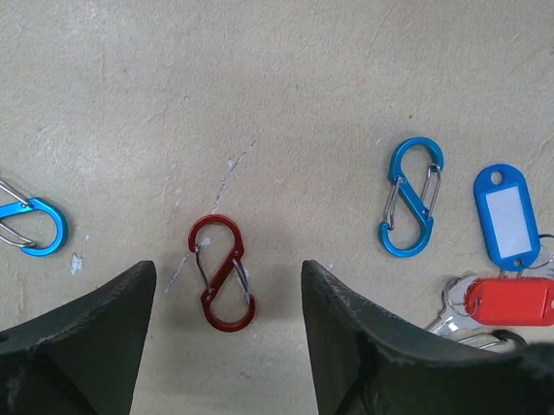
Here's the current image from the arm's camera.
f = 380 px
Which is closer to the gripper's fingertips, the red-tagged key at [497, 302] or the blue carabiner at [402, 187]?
blue carabiner
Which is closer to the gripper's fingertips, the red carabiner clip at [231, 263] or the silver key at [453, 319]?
red carabiner clip
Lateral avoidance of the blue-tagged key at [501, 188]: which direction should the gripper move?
left
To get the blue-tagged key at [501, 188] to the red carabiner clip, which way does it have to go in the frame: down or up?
down
